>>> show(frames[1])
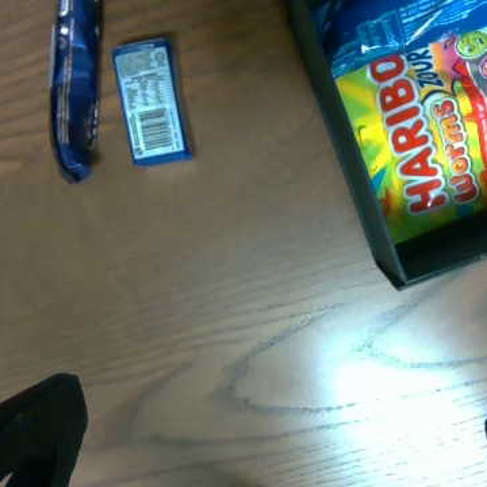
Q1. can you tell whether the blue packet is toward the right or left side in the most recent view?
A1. left

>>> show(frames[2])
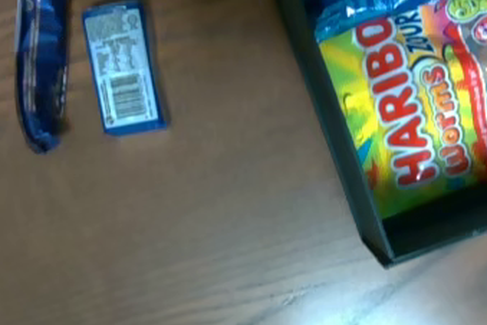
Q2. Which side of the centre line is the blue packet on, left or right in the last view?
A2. left

